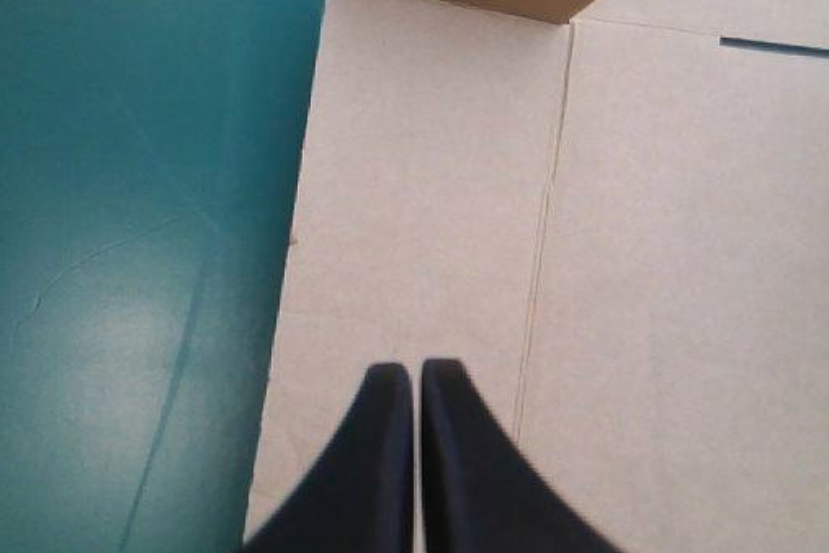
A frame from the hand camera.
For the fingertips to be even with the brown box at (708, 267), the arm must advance 0.182 m.
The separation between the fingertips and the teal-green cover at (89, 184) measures 0.258 m.
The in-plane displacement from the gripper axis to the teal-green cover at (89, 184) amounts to 0.131 m left and 0.038 m down.
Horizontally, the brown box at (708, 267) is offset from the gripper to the right.
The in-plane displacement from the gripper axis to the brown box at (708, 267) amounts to 0.116 m right and 0.060 m down.
